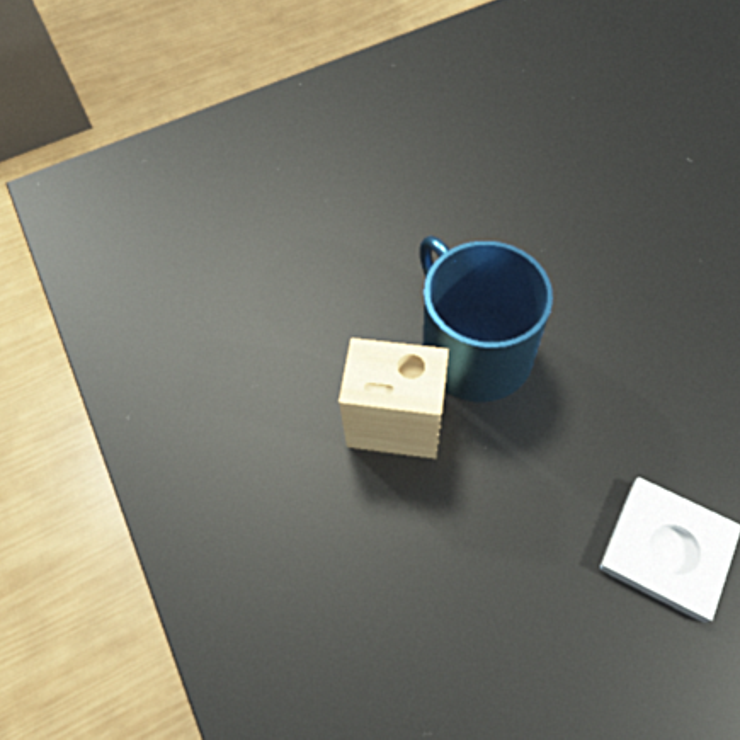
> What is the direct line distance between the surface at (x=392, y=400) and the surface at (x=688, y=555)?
Roughly 8.7 inches
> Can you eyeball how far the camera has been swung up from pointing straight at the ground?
Roughly 28 degrees
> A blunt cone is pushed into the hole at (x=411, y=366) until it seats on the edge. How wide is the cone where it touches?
Roughly 0.7 inches
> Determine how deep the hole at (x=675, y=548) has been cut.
Roughly 0.3 inches
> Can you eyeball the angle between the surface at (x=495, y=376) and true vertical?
Roughly 0 degrees
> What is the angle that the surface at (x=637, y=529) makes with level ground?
Roughly 0 degrees
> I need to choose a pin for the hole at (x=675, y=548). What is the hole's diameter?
Roughly 1.3 inches
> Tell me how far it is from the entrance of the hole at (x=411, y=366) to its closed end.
Roughly 0.4 inches
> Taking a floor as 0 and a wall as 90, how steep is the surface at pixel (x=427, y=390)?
Roughly 0 degrees
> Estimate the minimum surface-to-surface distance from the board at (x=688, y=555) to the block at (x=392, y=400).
Roughly 5.1 inches
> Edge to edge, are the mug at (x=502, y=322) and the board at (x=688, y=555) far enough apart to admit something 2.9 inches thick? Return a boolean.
True
